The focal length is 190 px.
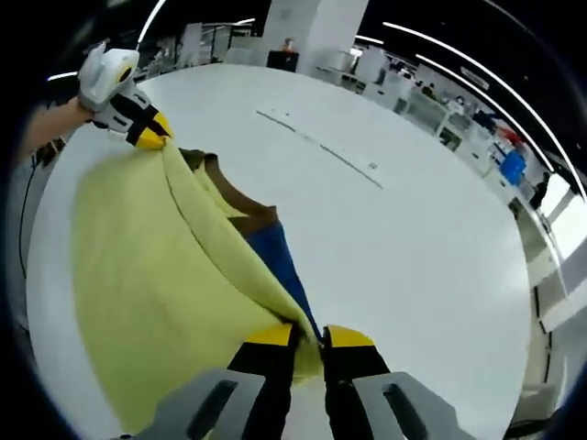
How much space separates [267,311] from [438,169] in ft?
1.529

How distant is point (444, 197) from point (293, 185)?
277mm

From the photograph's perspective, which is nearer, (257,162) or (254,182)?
(254,182)

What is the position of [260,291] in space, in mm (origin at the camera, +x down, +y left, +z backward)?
(35, 28, -117)

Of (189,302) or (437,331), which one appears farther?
(437,331)

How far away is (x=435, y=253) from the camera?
0.191m

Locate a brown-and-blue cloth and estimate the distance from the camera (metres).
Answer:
(266, 243), 0.150 metres

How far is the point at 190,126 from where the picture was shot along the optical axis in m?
0.257

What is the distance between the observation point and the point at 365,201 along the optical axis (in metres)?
0.215

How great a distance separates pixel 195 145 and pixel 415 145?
50.2cm

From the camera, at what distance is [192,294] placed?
0.115 metres

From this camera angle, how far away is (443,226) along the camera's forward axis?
0.746ft

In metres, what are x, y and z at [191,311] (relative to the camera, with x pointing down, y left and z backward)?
(0.051, 0.077, -0.108)

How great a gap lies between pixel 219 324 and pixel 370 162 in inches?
11.29

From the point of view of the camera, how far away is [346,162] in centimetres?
25.9

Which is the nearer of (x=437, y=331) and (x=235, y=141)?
(x=437, y=331)

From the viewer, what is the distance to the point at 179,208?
0.152m

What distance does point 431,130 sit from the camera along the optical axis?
4.589 feet
